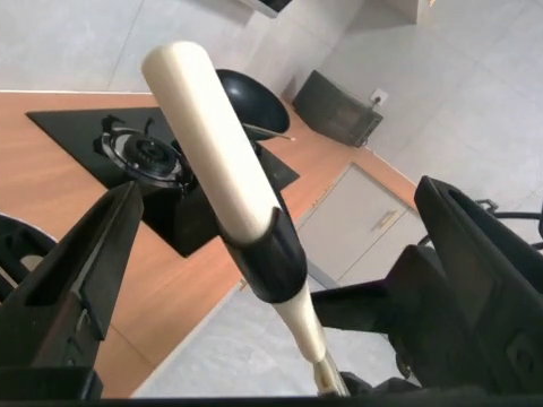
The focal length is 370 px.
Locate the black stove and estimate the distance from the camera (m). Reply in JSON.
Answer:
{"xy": [135, 147], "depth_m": 0.711}

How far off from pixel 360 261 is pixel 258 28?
49.69 inches

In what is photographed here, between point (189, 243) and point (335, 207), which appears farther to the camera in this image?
point (335, 207)

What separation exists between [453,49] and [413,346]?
1921 mm

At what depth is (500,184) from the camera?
182.0 cm

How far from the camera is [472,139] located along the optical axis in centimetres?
182.1

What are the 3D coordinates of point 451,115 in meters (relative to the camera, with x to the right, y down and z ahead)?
(0.875, -0.425, 1.831)

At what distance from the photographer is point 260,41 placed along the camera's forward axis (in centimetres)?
132.4

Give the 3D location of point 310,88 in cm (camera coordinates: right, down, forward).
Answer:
(18.7, -55.5, 180.5)

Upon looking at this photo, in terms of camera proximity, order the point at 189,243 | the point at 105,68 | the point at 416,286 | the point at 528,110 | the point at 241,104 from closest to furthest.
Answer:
1. the point at 416,286
2. the point at 189,243
3. the point at 105,68
4. the point at 241,104
5. the point at 528,110

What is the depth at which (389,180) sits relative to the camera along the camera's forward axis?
1.860 metres

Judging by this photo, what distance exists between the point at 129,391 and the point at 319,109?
1.578m

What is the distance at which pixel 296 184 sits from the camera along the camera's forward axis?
3.799 ft

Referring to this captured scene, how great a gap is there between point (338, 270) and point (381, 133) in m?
0.767

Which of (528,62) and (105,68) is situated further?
(528,62)

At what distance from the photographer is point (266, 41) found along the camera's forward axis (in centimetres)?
136.2

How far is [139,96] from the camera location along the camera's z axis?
0.974 meters

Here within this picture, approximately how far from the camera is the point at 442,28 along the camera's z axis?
69.05 inches
